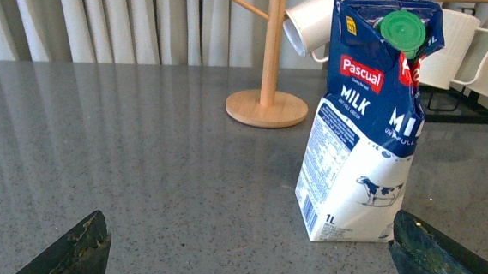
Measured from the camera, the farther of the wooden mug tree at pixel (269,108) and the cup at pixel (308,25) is the wooden mug tree.
